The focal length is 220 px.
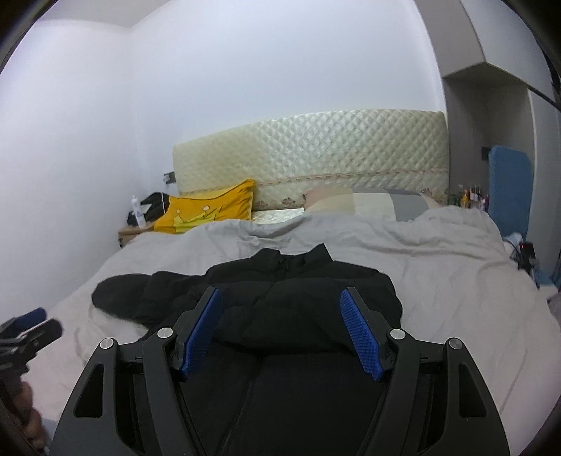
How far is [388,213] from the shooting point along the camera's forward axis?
778mm

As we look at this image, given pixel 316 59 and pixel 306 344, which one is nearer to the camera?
pixel 306 344

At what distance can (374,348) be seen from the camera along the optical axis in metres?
0.07

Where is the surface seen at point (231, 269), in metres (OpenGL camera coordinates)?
(-0.127, -0.094, -0.567)

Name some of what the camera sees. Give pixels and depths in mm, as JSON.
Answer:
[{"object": "jacket", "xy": [298, 305], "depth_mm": 334}]

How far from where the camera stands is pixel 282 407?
21.8 centimetres

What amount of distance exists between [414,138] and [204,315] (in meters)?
1.23

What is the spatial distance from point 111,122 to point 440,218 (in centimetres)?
212.9

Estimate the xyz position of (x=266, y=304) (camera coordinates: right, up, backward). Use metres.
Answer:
(-0.023, -0.124, -0.366)

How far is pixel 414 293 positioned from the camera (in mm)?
439

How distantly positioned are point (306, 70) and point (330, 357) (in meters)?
1.32

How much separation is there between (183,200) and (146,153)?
0.70 meters

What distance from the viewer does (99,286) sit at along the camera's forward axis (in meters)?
0.58

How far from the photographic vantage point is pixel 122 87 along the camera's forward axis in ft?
3.68

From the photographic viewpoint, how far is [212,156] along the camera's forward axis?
1.22 metres

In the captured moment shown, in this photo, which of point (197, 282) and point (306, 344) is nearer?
point (306, 344)

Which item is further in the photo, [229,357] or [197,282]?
[197,282]

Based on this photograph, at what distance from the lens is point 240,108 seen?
114.4 centimetres
